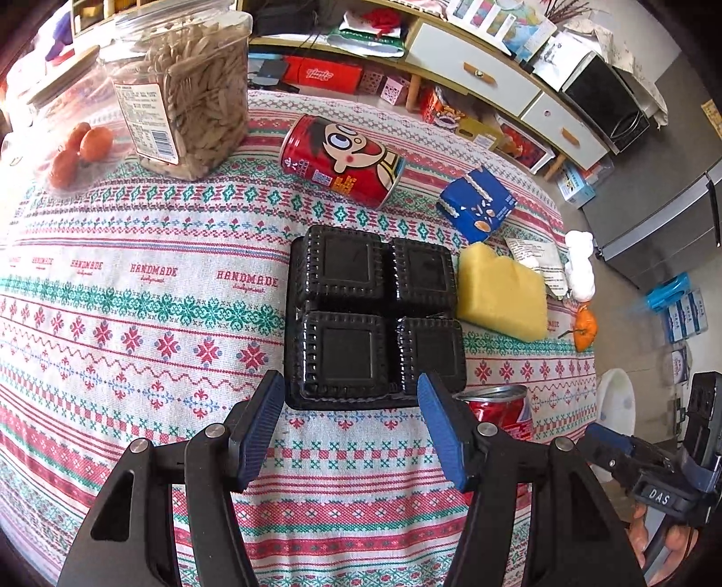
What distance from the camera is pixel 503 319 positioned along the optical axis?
198mm

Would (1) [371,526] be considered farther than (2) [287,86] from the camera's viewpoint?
No

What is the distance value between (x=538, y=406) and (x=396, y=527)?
0.17m

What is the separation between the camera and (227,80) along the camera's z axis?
140 mm

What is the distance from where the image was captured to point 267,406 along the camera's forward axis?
3.31 inches

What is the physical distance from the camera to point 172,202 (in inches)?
6.97

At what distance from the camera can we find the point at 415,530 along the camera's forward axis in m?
0.15

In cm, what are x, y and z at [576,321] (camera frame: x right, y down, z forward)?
(28.3, 2.0, 26.8)

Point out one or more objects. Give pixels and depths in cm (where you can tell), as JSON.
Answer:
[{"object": "black four-cell tray", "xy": [373, 316], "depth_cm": 15.9}, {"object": "bin", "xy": [615, 398]}, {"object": "crushed red can", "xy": [496, 411], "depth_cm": 15.4}, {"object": "red cartoon can", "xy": [343, 160], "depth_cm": 17.9}]

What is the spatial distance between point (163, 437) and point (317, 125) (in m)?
0.23

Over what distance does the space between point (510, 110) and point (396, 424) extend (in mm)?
1137

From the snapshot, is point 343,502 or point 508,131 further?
point 508,131

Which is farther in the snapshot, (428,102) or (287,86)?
(428,102)

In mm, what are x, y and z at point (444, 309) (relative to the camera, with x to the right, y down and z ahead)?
(61, 3, 179)

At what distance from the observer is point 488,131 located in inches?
30.80

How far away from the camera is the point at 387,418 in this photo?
175 mm

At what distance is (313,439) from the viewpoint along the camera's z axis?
15.9 cm

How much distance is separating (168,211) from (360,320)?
0.562 feet
